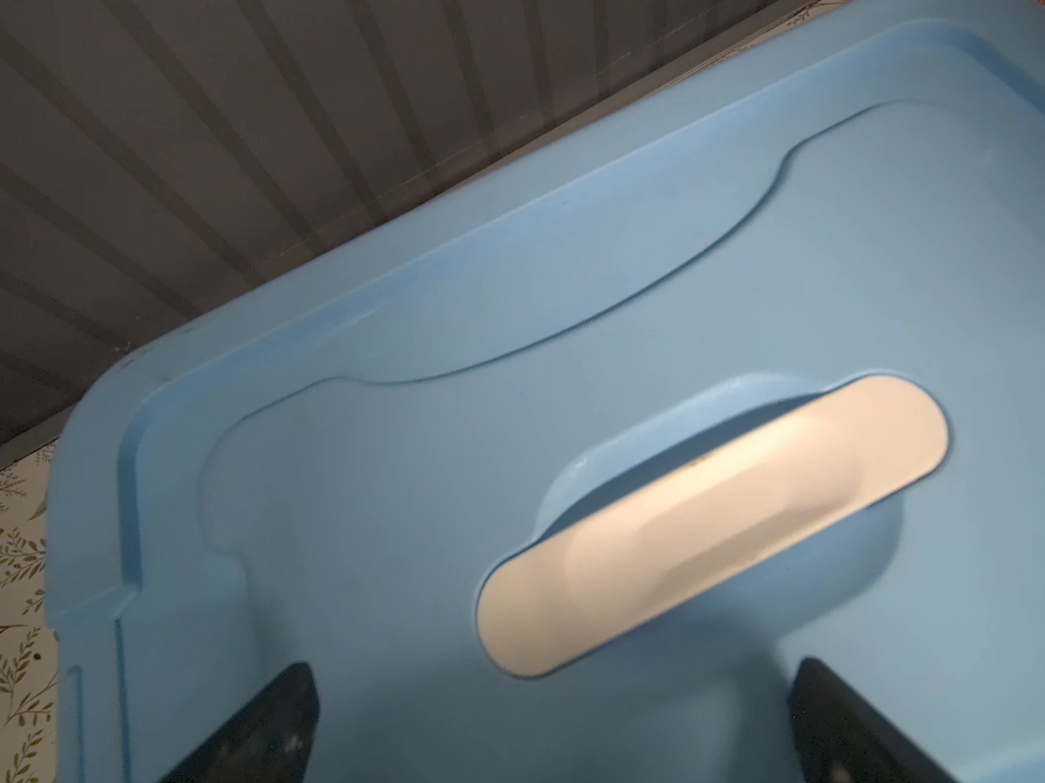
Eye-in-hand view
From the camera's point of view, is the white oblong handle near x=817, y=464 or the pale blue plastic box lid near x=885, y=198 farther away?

the pale blue plastic box lid

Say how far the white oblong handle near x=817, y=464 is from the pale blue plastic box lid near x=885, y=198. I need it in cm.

7.8 cm

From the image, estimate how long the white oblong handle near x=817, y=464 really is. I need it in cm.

11.7 cm

